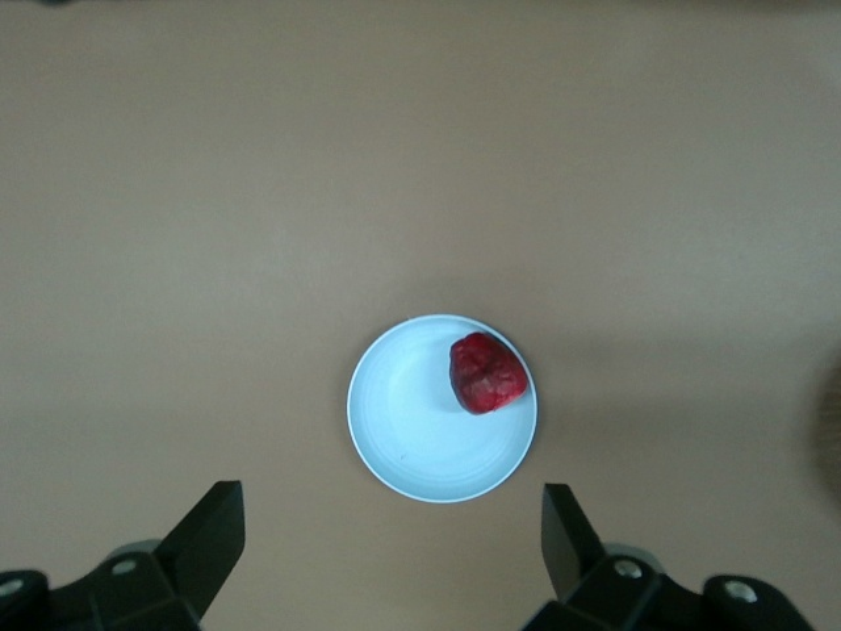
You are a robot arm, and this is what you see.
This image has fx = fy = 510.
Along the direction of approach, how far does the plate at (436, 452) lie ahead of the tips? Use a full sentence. The approach-axis offset between the TCP and the plate at (436, 452) is 38.7cm.
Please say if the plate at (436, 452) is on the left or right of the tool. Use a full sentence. Relative to my fingers, the plate at (436, 452) is on my right.
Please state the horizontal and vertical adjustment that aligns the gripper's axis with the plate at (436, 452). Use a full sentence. The in-plane displacement from the gripper axis to the plate at (436, 452) amounts to 2.3cm right and 11.7cm down.
